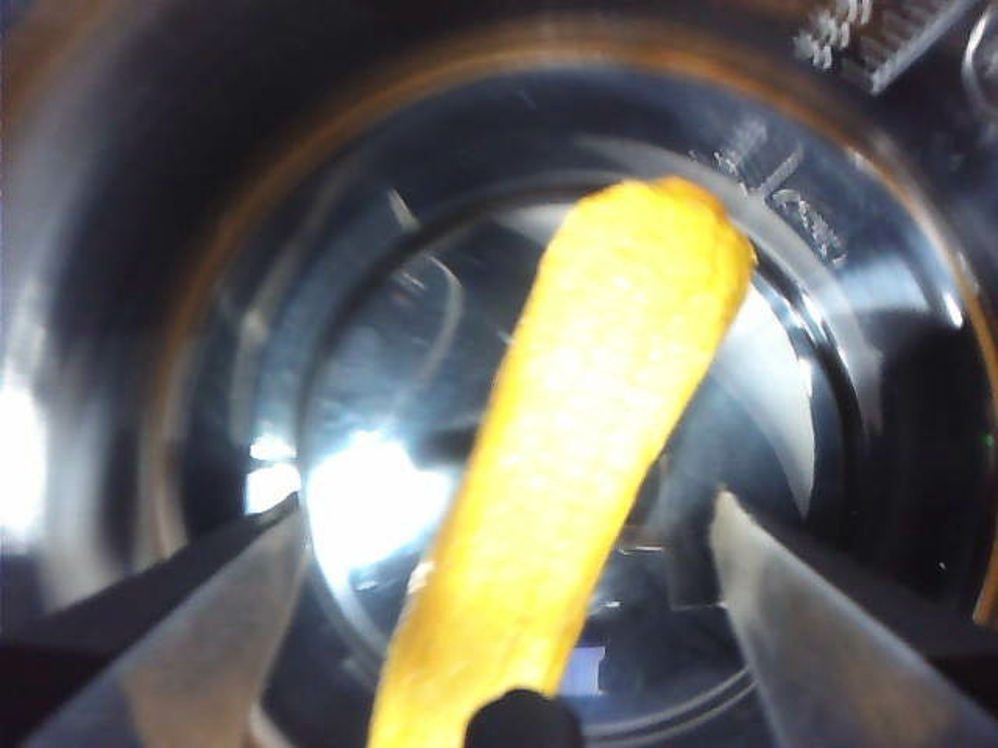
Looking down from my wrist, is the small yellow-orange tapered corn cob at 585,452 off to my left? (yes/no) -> no
